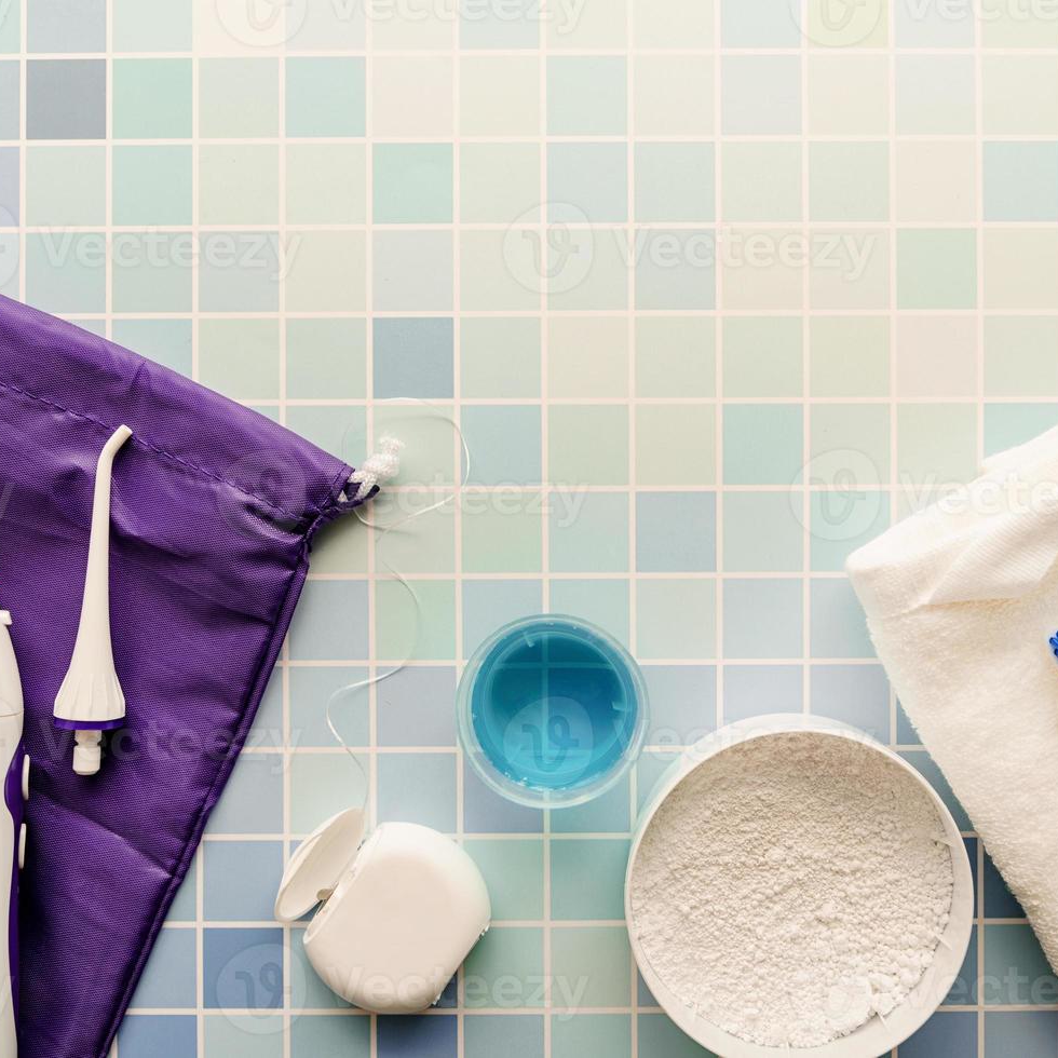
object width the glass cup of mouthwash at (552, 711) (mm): 50
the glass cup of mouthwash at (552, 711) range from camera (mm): 321
